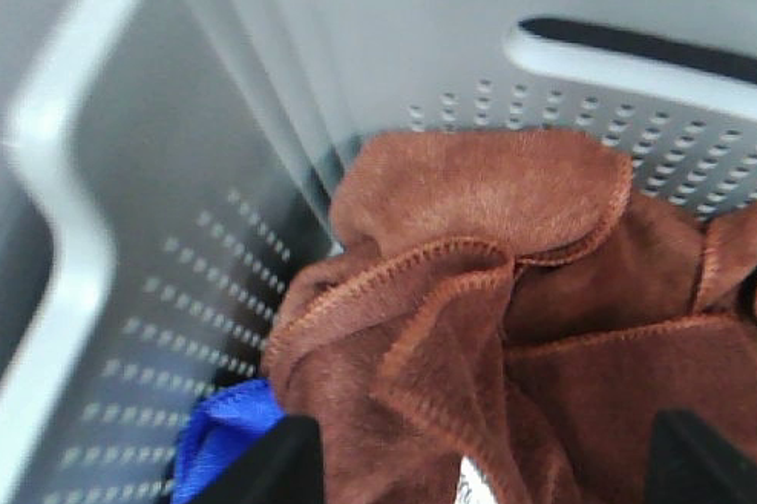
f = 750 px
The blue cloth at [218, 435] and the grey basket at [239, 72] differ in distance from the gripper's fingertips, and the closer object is the grey basket.
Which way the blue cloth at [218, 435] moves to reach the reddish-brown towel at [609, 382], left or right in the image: right.
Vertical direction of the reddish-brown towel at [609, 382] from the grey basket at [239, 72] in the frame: down
